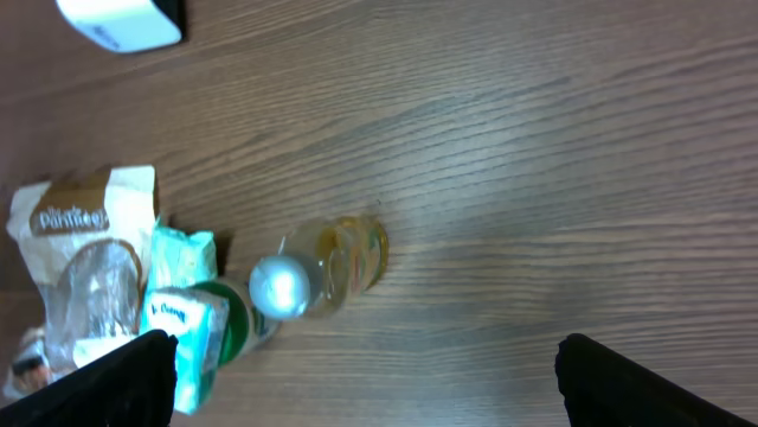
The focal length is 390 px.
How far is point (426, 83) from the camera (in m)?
0.327
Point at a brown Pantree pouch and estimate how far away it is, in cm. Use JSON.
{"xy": [79, 224], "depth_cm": 37.2}
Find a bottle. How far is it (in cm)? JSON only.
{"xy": [327, 266], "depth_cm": 20.6}
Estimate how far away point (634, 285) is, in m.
0.292
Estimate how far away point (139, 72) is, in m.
0.393
